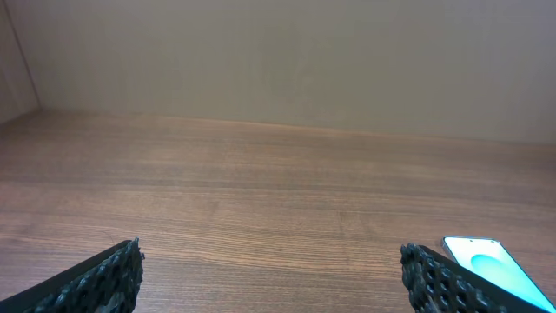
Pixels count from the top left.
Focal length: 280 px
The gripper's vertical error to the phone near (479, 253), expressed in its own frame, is 0.17 meters down.
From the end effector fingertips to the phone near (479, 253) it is 0.34 meters.
